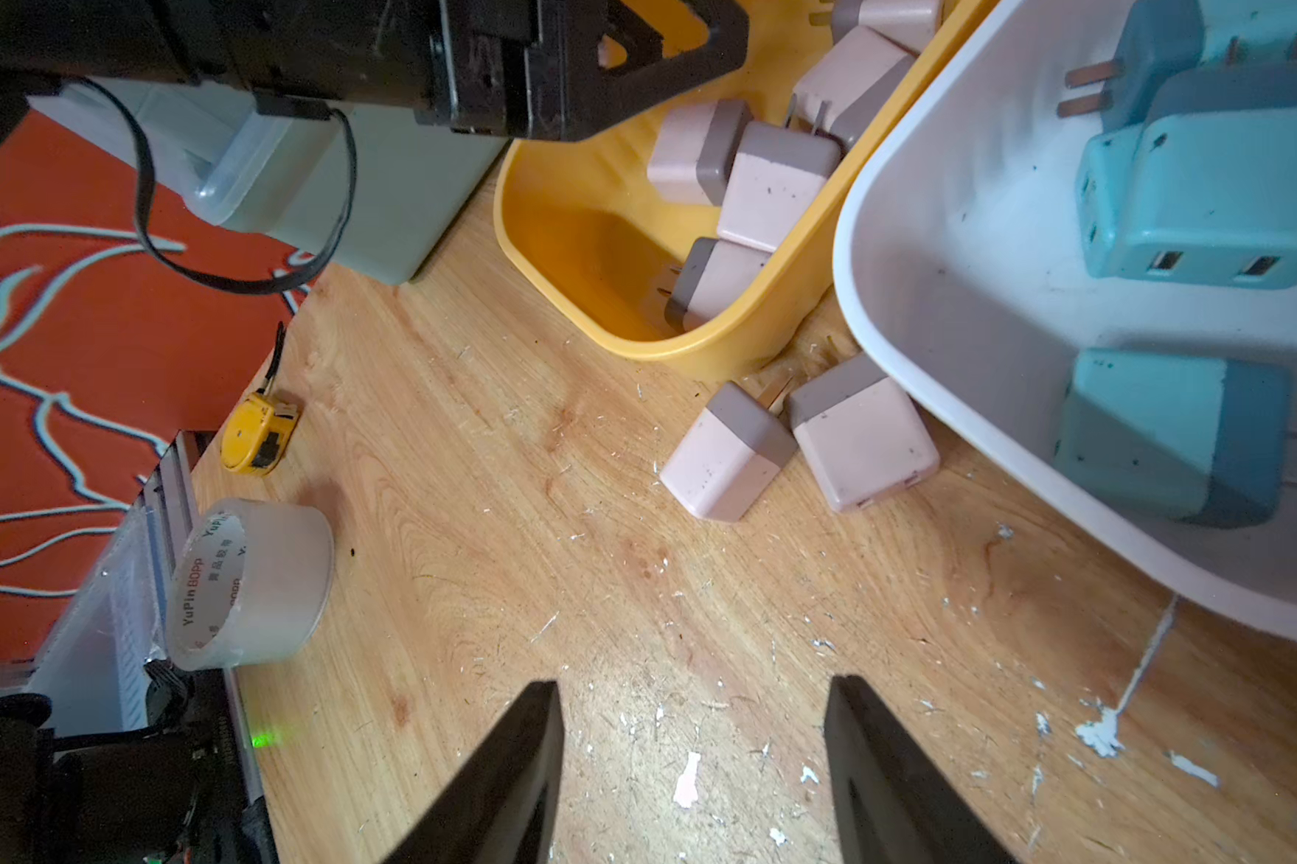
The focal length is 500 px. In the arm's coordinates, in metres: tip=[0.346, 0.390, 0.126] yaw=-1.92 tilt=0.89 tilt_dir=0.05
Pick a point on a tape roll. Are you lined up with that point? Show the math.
Tape roll: at (248, 591)
Going straight down, the gripper lands at: (818, 658)
Offset right in the image ≈ -0.323 m
Offset up in the image ≈ 0.022 m
Image right, in the arm's axes = (cos(yaw), sin(yaw)) = (cos(-1.92), sin(-1.92)) = (-0.342, -0.940)
Image up, in the arm's axes = (-sin(yaw), cos(yaw)) = (0.940, -0.342)
Move = offset right * image right + offset up * image up = -0.323 * (-0.342, -0.940) + 0.022 * (0.940, -0.342) = (0.131, 0.296) m
Goal = tip + move = (0.346, 0.390) + (0.131, 0.296) = (0.477, 0.686) m
Distance to move = sqrt(0.131^2 + 0.296^2) = 0.324 m
Lined up (within 0.02 m)? 0.324 >= 0.02, so no
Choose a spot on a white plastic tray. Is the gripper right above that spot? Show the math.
White plastic tray: at (975, 306)
Going straight down, the gripper lands at: (818, 658)
Offset right in the image ≈ 0.071 m
Offset up in the image ≈ 0.121 m
Image right, in the arm's axes = (cos(yaw), sin(yaw)) = (cos(-1.92), sin(-1.92)) = (-0.342, -0.940)
Image up, in the arm's axes = (-sin(yaw), cos(yaw)) = (0.940, -0.342)
Move = offset right * image right + offset up * image up = 0.071 * (-0.342, -0.940) + 0.121 * (0.940, -0.342) = (0.089, -0.108) m
Goal = tip + move = (0.346, 0.390) + (0.089, -0.108) = (0.435, 0.282) m
Distance to move = sqrt(0.089^2 + (-0.108)^2) = 0.140 m
Lined up (within 0.02 m)? 0.140 >= 0.02, so no
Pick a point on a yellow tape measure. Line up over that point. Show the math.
Yellow tape measure: at (262, 419)
Going straight down, the gripper lands at: (818, 658)
Offset right in the image ≈ -0.408 m
Offset up in the image ≈ 0.140 m
Image right, in the arm's axes = (cos(yaw), sin(yaw)) = (cos(-1.92), sin(-1.92)) = (-0.342, -0.940)
Image up, in the arm's axes = (-sin(yaw), cos(yaw)) = (0.940, -0.342)
Move = offset right * image right + offset up * image up = -0.408 * (-0.342, -0.940) + 0.140 * (0.940, -0.342) = (0.271, 0.336) m
Goal = tip + move = (0.346, 0.390) + (0.271, 0.336) = (0.617, 0.726) m
Distance to move = sqrt(0.271^2 + 0.336^2) = 0.432 m
Already lined up (within 0.02 m)? 0.432 >= 0.02, so no
